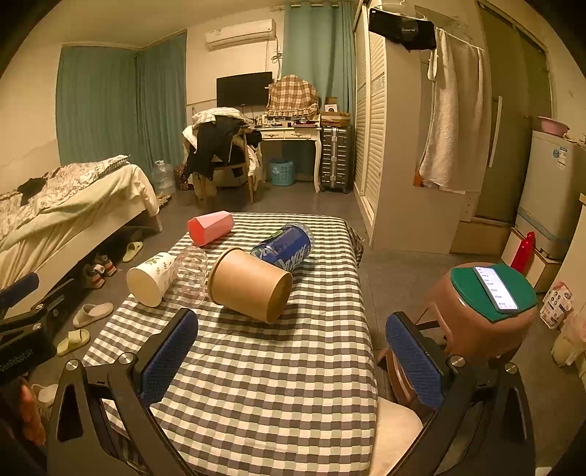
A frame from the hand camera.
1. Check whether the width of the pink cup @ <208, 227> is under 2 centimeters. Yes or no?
No
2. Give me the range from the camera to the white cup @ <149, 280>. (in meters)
0.282
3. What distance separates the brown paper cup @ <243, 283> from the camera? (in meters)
0.262
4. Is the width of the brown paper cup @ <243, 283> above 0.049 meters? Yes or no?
Yes
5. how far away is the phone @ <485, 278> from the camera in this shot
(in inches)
15.2
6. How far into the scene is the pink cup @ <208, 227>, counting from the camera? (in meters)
0.443
